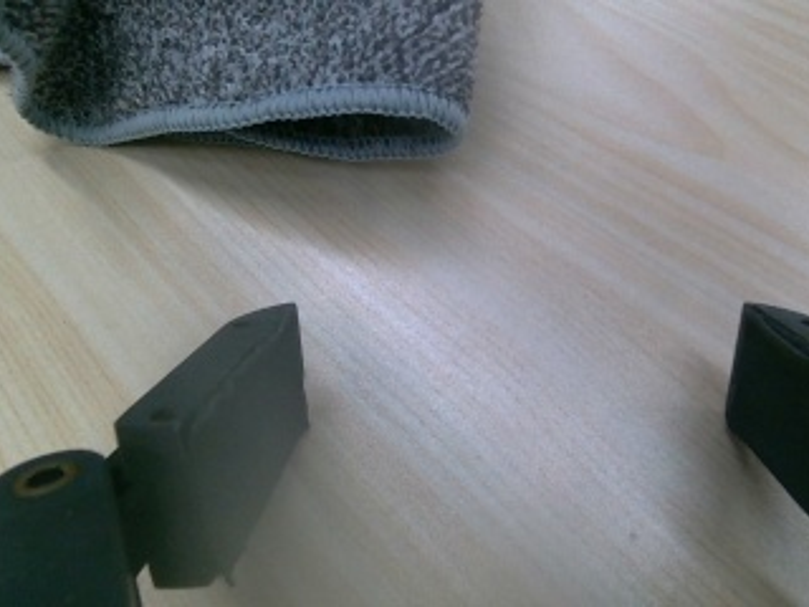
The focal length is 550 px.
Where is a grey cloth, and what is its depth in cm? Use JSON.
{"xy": [334, 79], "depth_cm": 10.5}
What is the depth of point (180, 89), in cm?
12.0
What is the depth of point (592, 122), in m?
0.140
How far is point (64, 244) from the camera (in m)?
0.122
